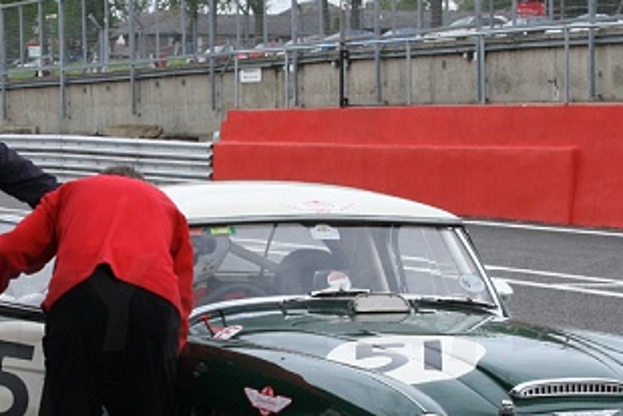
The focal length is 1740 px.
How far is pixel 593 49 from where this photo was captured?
24.0 meters

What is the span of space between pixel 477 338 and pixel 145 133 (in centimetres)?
3041

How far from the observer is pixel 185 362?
546cm

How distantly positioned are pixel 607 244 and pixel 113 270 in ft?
45.4

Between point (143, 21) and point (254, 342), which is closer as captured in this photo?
point (254, 342)

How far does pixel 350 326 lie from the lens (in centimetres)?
559

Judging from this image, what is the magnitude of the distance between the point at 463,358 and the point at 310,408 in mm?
541

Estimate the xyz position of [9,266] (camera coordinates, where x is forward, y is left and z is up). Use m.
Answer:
(5.62, 0.98, -0.19)

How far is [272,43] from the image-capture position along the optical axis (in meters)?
32.0

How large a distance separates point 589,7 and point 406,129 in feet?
9.69

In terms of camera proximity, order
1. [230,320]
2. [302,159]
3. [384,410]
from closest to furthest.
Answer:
[384,410]
[230,320]
[302,159]

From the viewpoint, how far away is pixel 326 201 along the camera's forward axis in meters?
6.29

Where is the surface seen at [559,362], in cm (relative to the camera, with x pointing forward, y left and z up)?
(507, -71, -45)

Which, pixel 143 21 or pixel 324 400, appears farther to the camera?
pixel 143 21

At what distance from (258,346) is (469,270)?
1307mm

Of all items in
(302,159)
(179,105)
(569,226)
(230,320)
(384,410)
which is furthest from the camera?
(179,105)

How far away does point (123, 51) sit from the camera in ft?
119

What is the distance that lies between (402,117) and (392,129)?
0.27m

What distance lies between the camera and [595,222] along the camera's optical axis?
20.8m

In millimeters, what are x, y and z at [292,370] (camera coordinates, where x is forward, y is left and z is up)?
(4933, 53, -461)

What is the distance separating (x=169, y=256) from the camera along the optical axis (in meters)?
5.41

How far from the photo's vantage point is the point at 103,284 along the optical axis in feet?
17.2

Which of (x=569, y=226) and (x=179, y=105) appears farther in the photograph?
(x=179, y=105)
